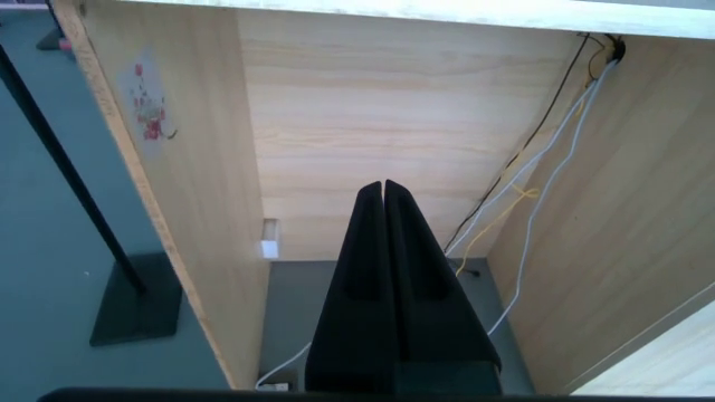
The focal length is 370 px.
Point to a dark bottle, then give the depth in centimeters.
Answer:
no dark bottle in view
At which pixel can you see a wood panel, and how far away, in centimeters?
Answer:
(x=369, y=112), 82.2 cm
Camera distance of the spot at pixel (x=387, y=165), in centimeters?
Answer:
93.8 cm
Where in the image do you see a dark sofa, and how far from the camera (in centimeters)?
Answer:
not found
